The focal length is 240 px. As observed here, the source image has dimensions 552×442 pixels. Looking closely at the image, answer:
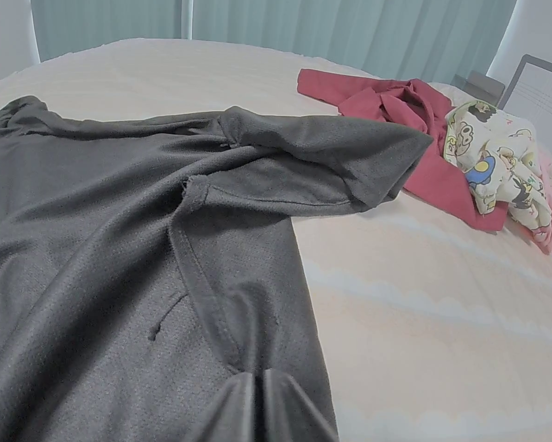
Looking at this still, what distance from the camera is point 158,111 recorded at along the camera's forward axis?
0.269 meters

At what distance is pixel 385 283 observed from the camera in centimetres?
14.5

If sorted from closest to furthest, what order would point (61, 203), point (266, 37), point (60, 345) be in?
point (60, 345) < point (61, 203) < point (266, 37)

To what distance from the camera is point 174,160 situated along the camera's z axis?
17.5 centimetres

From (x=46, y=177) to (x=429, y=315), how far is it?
310 millimetres

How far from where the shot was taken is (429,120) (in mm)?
250

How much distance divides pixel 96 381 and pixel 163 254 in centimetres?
6.7

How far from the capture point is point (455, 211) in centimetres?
22.4

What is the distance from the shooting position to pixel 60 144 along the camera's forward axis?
18.7 centimetres

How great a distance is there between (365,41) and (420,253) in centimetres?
150.0

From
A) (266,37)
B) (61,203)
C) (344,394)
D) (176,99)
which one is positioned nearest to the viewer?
(344,394)

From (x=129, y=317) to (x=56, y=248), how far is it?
2.84 inches

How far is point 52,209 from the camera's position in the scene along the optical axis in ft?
0.391

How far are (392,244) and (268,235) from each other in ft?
0.320

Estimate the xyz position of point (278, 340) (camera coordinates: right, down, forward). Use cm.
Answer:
(0.2, 5.0, 9.3)

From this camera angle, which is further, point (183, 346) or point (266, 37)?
point (266, 37)

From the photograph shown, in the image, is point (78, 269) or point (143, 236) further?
point (143, 236)

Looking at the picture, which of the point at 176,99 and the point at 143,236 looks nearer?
the point at 143,236

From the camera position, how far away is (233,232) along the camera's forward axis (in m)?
0.134

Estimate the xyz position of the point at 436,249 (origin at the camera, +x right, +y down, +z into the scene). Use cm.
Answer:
(13.6, 2.1, 18.2)

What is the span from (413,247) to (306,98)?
331 millimetres

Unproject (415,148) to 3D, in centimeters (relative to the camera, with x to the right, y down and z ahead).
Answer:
(9.6, -5.1, 15.2)

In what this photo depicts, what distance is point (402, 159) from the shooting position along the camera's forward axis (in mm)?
159
